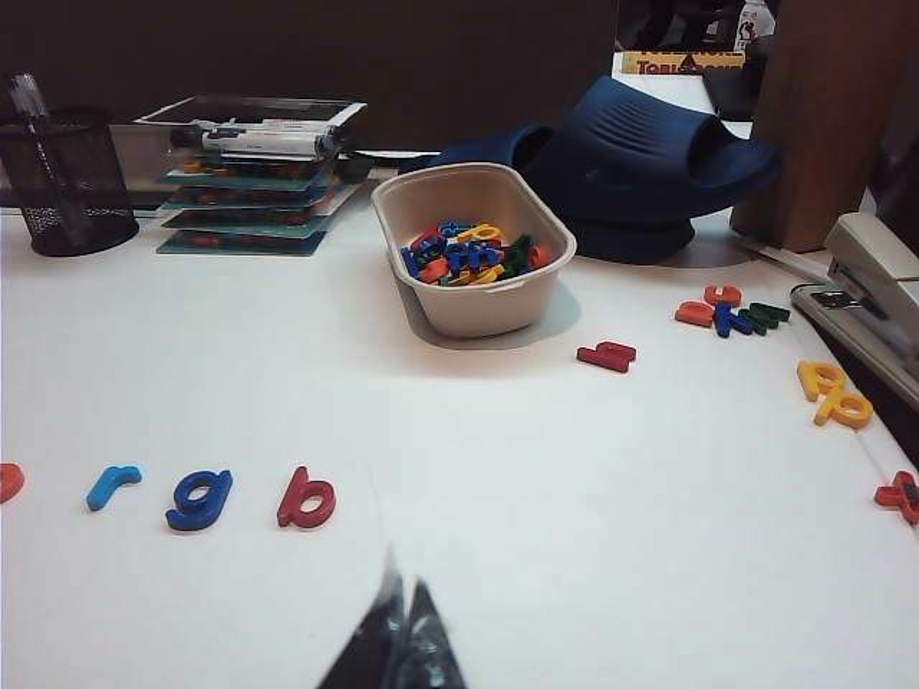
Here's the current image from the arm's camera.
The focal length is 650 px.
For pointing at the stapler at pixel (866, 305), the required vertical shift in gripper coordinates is down.
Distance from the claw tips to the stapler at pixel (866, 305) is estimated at 415 millimetres.
